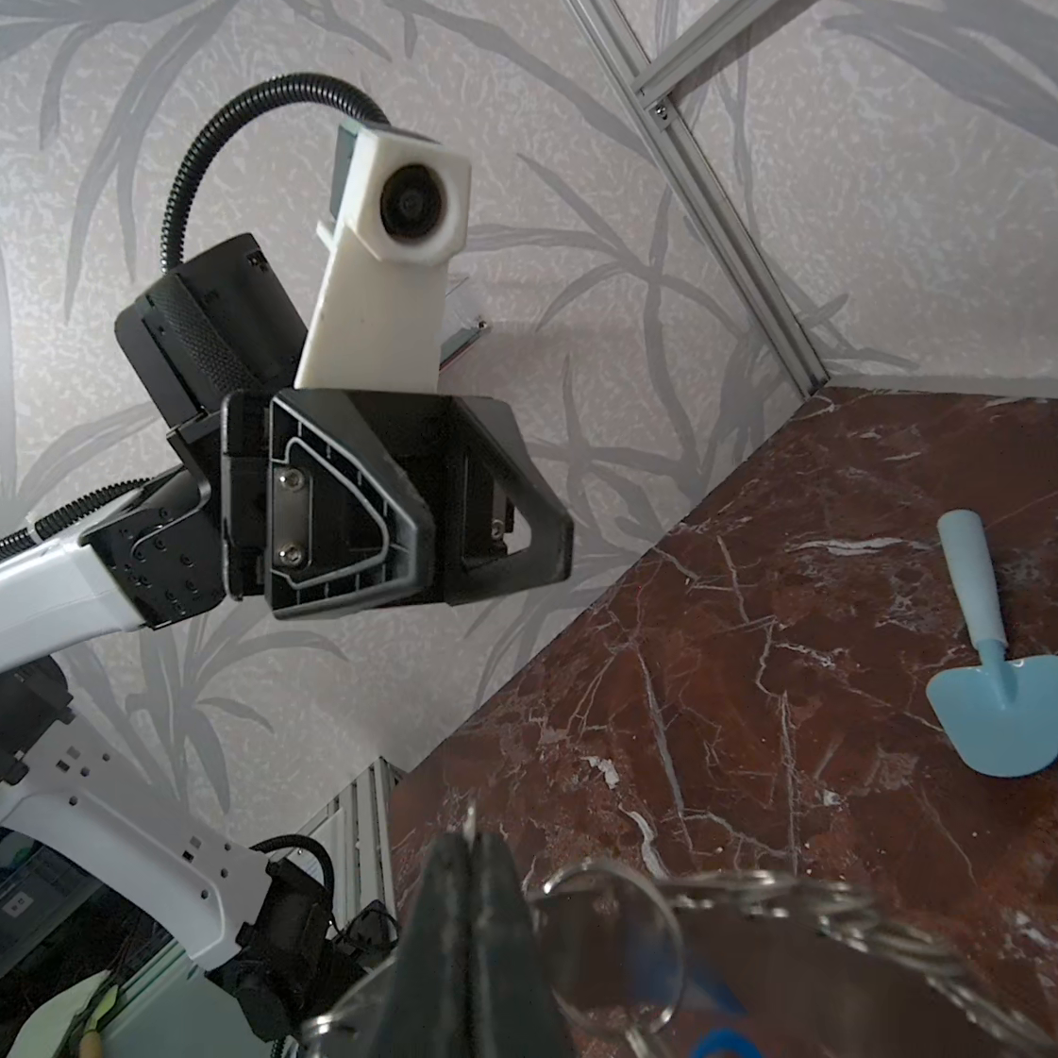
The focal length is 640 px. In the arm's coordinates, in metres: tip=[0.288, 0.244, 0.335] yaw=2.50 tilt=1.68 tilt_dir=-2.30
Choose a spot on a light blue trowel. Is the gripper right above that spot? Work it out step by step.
Light blue trowel: pixel (1002, 706)
Spot straight below the gripper: below the image
Offset right in the image ≈ 0.166 m
Offset up in the image ≈ 0.242 m
Image right, in the arm's axes = (cos(yaw), sin(yaw)) = (cos(2.50), sin(2.50)) = (-0.801, 0.598)
Image up, in the arm's axes = (-sin(yaw), cos(yaw)) = (-0.598, -0.801)
Move = offset right × image right + offset up × image up = 0.166 × (-0.801, 0.598) + 0.242 × (-0.598, -0.801) = (-0.278, -0.095) m
New position = tip + move = (0.288, 0.244) + (-0.278, -0.095) = (0.010, 0.149) m
Length of the move = √((-0.278)² + (-0.095)²) = 0.294 m
Lined up (within 0.02 m)? 0.294 ≥ 0.02, so no
